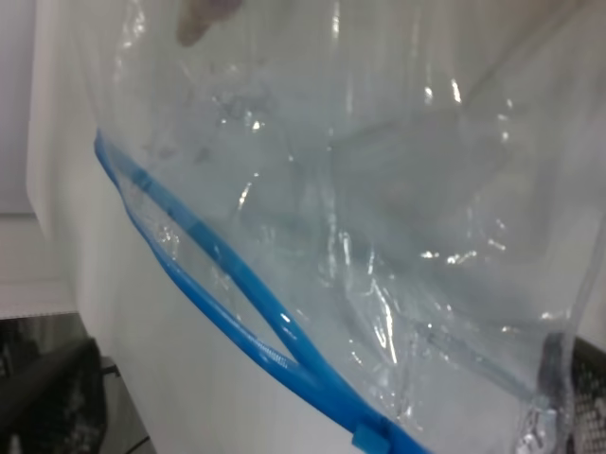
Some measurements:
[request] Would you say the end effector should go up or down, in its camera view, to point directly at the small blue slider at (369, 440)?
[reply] Down.
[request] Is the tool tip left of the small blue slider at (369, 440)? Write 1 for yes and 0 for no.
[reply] 1
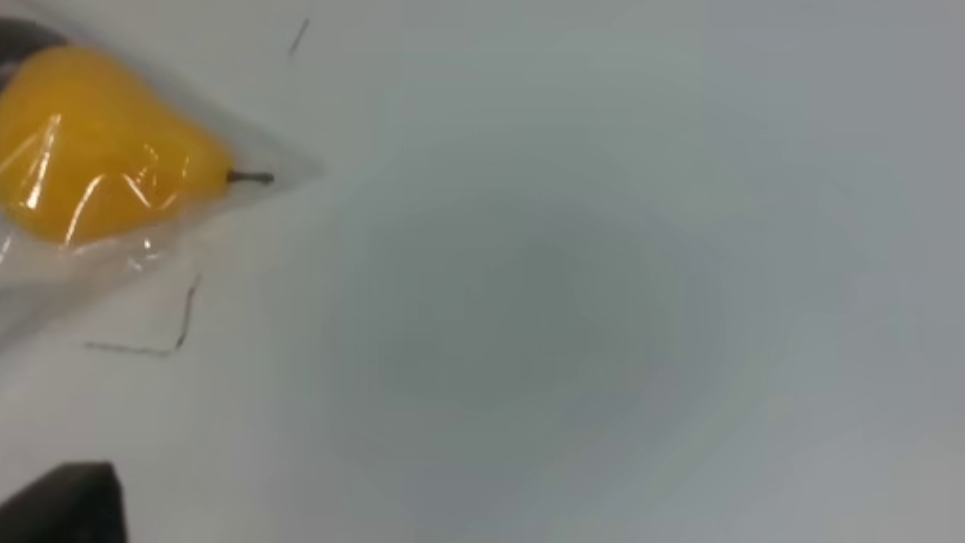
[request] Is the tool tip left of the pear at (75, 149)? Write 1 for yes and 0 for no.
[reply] 0
